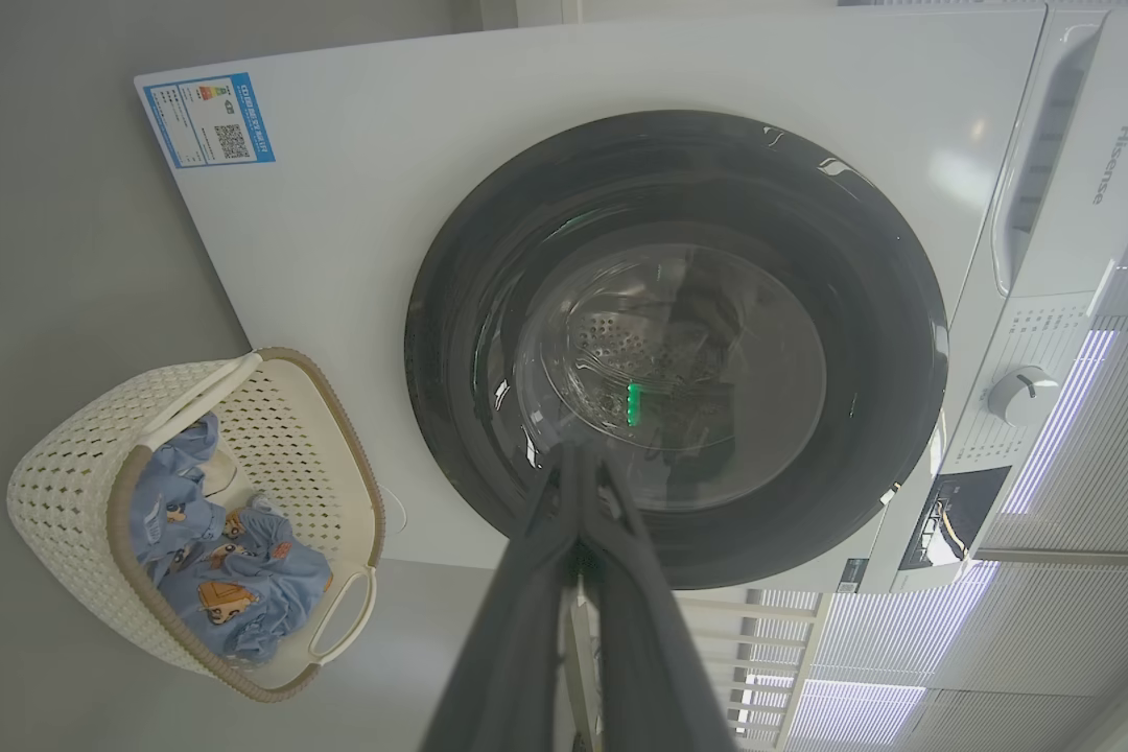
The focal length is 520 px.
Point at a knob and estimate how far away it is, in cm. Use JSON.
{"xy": [1023, 398], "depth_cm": 42.9}
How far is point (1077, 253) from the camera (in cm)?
37.1
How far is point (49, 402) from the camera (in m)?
0.37
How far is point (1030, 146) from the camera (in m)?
0.33
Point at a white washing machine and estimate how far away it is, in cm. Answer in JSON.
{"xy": [711, 243], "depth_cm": 40.2}
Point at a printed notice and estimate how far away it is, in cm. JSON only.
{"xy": [205, 108], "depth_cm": 40.0}
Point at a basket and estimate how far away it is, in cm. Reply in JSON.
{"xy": [288, 440], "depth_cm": 52.1}
